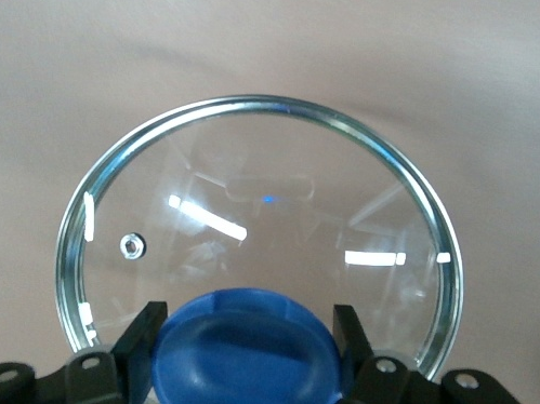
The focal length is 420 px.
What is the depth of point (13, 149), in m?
0.30
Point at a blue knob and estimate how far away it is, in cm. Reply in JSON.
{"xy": [242, 353], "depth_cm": 12.7}
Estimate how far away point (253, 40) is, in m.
0.27
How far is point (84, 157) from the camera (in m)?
0.30
